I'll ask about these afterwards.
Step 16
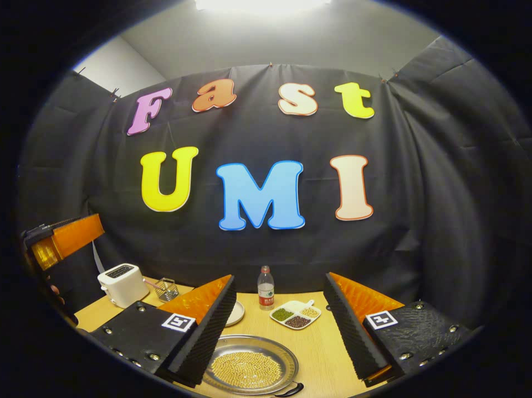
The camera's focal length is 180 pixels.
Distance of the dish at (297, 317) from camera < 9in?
nope
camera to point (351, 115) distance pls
~28.1in
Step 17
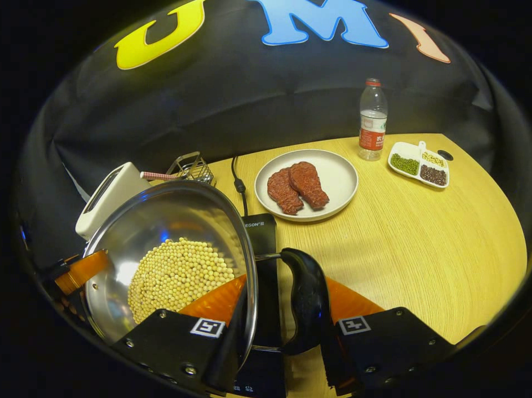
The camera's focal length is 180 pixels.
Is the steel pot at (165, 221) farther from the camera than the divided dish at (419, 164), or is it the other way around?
the divided dish
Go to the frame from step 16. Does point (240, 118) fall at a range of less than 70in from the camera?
yep
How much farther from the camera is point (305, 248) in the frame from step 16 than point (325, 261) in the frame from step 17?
18.2in
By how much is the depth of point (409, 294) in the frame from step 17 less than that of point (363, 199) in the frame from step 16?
21.0in
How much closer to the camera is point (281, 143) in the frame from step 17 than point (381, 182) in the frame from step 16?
7.4in
